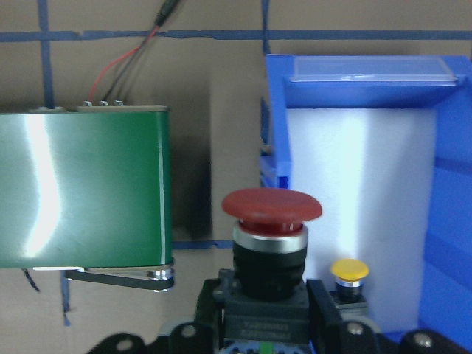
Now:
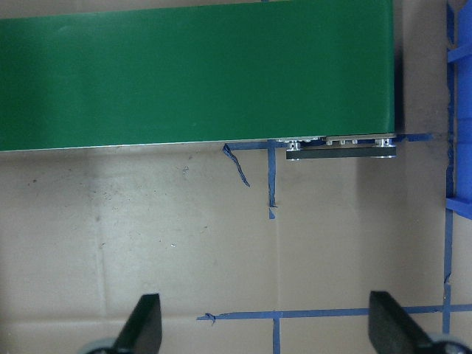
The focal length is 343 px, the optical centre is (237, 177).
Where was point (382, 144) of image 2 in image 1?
[155, 277]
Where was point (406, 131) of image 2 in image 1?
[215, 237]
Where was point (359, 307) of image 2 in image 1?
out of view
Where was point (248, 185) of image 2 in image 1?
[40, 291]
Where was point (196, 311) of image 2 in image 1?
out of view
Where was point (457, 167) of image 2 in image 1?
hidden
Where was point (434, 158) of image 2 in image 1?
hidden
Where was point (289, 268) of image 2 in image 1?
out of view
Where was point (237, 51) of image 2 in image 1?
out of view
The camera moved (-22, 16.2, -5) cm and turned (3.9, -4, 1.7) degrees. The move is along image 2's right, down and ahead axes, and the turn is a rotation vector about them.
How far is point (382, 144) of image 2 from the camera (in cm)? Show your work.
Same point in image 1: (155, 277)
Lens distortion: small
Without the rotation = (155, 277) rotated by (-3.9, 4, -1.7) degrees = (182, 303)
Shift in x = 182 - 382 = -200 px
Pixels from centre = 182 - 237 = -55 px
Depth = (focal length * move right - pixels from centre * move ahead) / shift = (343 * (-22) - (-55) * (-5)) / (-200) = (-7546 - 275) / (-200) = -7821 / (-200) = 39.1 cm
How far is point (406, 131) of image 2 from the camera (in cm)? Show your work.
Same point in image 1: (215, 237)
Lens distortion: small
Without the rotation = (215, 237) rotated by (-3.9, 4, -1.7) degrees = (241, 262)
Shift in x = 241 - 406 = -165 px
Pixels from centre = 241 - 237 = 4 px
Depth = (focal length * move right - pixels from centre * move ahead) / shift = (343 * (-22) - 4 * (-5)) / (-165) = (-7546 - (-20)) / (-165) = -7526 / (-165) = 45.6 cm
